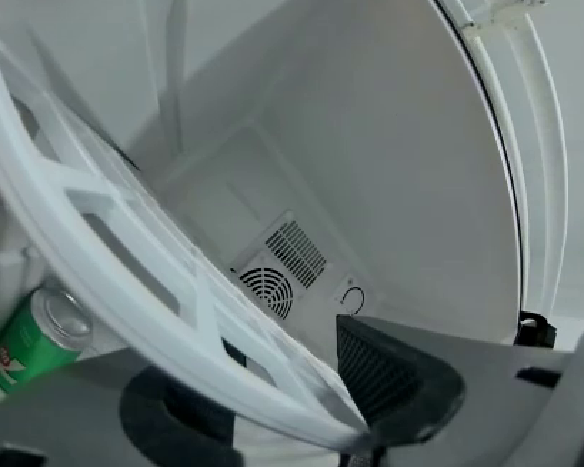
- the point at (x=336, y=174) depth (from camera) (centimeters): 20.8
- the point at (x=234, y=22) depth estimate (centimeters): 6.1
- distance to the point at (x=306, y=19) minus distance to the point at (x=214, y=14) (centimeters): 3.4
- distance from camera to the point at (x=329, y=232) (centimeters): 28.6
- the point at (x=317, y=77) range from camera (centimeters): 13.0
- true distance the point at (x=340, y=177) to the point at (x=306, y=19) (centimeters): 14.2
- the point at (x=340, y=177) distance from viewpoint (centimeters): 20.6
